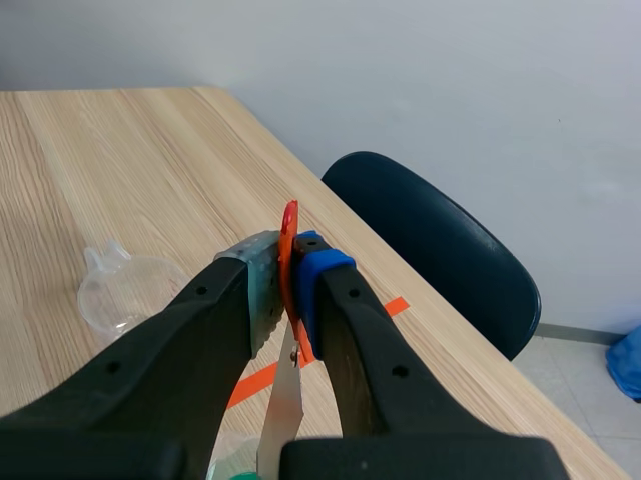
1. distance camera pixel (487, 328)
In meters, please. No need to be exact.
0.57
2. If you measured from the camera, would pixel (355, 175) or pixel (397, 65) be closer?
pixel (355, 175)
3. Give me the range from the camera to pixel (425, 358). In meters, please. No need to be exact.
0.49
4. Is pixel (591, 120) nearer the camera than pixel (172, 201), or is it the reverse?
pixel (172, 201)
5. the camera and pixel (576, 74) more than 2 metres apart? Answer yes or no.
no
